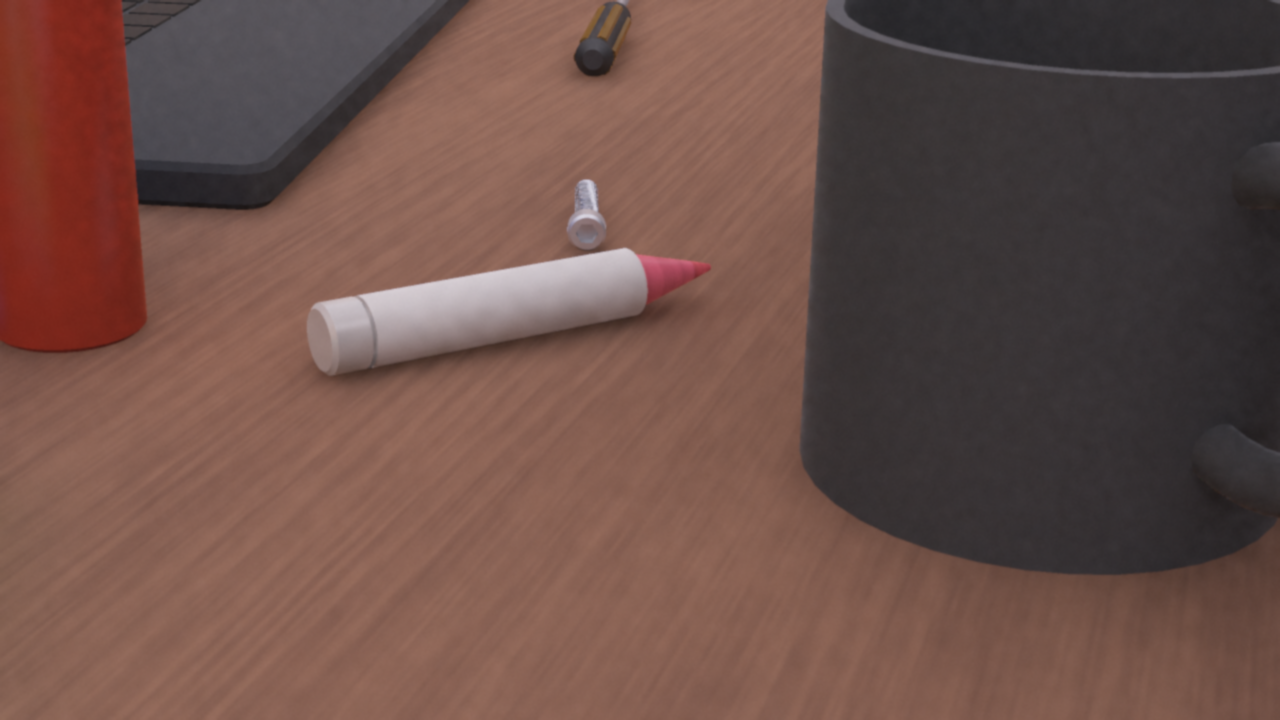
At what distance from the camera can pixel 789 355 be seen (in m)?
0.393

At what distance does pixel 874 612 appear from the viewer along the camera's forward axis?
293mm

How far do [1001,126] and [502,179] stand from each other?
0.244 metres

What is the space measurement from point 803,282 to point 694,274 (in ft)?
0.105

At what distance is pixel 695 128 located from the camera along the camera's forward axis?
563 millimetres

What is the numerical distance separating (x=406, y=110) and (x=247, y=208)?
0.108m

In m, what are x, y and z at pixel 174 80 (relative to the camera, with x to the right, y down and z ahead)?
(-0.138, -0.083, 0.555)

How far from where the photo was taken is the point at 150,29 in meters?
0.617

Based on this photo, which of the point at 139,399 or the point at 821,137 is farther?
the point at 139,399

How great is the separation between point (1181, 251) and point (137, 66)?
376mm

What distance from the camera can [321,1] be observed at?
2.192ft

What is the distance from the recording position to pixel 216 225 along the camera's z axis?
1.529 feet

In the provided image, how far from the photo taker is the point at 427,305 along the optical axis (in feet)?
1.246

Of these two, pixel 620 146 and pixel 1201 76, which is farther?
pixel 620 146

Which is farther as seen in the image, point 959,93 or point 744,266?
point 744,266

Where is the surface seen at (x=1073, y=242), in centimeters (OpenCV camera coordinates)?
(6.6, -1.8, 28.6)

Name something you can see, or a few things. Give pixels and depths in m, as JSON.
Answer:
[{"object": "marker", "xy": [488, 308], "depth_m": 0.386}]

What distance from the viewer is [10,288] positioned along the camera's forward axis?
381 millimetres
